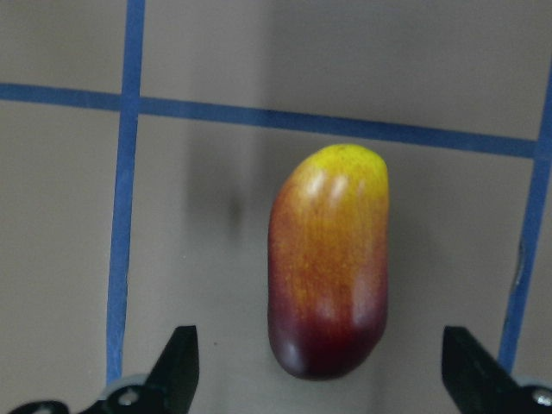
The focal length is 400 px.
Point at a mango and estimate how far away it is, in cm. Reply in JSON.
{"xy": [329, 264], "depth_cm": 17.6}
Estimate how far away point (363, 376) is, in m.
0.244
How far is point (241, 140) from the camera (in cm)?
22.2
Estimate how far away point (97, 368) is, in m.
0.247
